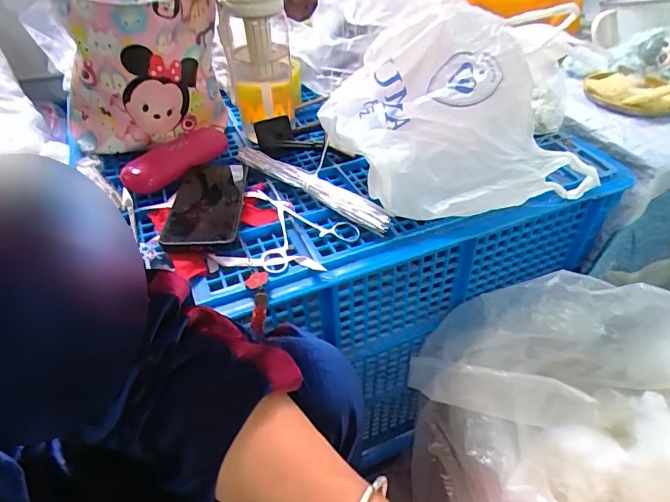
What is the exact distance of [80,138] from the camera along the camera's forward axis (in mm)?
590

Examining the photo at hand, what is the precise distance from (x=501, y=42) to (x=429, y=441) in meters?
0.46

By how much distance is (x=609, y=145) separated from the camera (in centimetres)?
61.8

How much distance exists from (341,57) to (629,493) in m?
0.61

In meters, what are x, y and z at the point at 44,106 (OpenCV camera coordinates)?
(-0.621, -0.309, 0.958)

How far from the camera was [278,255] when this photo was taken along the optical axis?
1.554 feet

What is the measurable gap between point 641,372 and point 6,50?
1.21 metres

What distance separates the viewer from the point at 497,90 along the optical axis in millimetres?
461

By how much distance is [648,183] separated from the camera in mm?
570

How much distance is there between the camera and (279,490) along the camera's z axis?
9.79 inches

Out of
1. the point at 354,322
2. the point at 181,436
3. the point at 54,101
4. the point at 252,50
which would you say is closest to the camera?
the point at 181,436

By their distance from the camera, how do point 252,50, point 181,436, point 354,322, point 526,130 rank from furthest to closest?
point 252,50, point 354,322, point 526,130, point 181,436

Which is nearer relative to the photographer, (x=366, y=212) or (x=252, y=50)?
(x=366, y=212)

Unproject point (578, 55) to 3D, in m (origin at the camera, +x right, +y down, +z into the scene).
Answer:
(0.412, -0.331, 0.756)

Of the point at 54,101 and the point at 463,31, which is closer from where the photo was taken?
the point at 463,31

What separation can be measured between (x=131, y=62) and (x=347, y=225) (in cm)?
31.0

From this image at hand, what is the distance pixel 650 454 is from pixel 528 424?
11.2 centimetres

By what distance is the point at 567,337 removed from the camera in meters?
0.48

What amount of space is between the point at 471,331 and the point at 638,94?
442mm

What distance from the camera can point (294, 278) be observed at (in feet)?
1.47

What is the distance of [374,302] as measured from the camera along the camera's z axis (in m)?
0.52

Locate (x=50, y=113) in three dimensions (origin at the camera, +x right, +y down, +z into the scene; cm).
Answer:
(-61.5, -29.7, 96.9)
